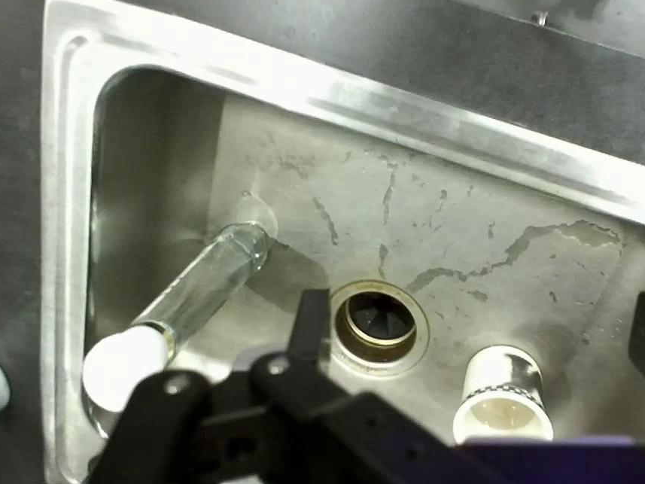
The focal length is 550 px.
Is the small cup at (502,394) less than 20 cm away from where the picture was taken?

no

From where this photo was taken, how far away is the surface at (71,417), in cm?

about 53.6 cm

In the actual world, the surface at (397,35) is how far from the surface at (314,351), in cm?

about 26.6 cm

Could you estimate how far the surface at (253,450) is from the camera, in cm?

about 11.4 cm

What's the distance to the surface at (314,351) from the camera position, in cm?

about 12.3 cm

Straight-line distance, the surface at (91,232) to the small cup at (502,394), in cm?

about 36.0 cm

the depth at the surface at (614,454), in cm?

about 8.7 cm

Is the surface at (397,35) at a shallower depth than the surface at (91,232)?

yes

